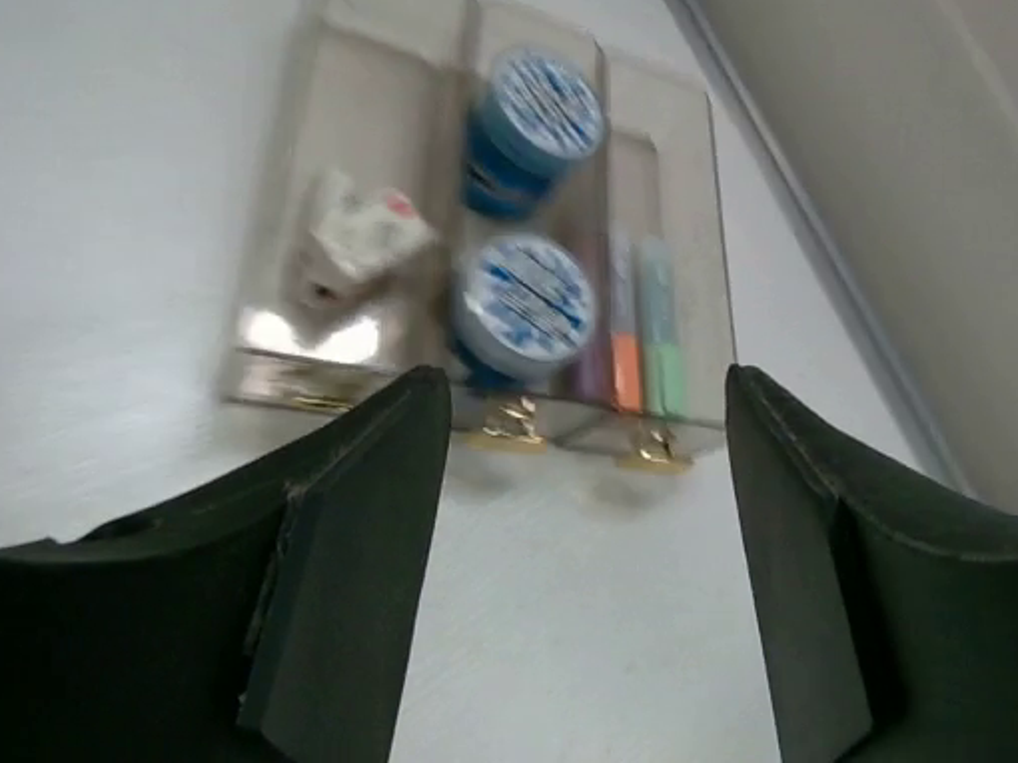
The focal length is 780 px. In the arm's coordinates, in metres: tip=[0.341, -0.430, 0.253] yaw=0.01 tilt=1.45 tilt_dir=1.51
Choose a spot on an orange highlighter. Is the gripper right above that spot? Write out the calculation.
Orange highlighter: at (625, 352)
Where the gripper would land: (301, 583)
Offset right in the image ~ 0.148 m
Offset up in the image ~ 0.138 m
Image right, in the arm's axes = (cos(yaw), sin(yaw)) = (cos(0.01), sin(0.01)) = (1.000, 0.010)
Image up, in the arm's axes = (-sin(yaw), cos(yaw)) = (-0.010, 1.000)
Move = offset right * image right + offset up * image up = 0.148 * (1.000, 0.010) + 0.138 * (-0.010, 1.000) = (0.147, 0.139) m
Goal = tip + move = (0.341, -0.430) + (0.147, 0.139) = (0.488, -0.291) m
Distance to move = sqrt(0.147**2 + 0.139**2) = 0.202 m
Lined up (within 0.02 m)? 0.202 >= 0.02, so no
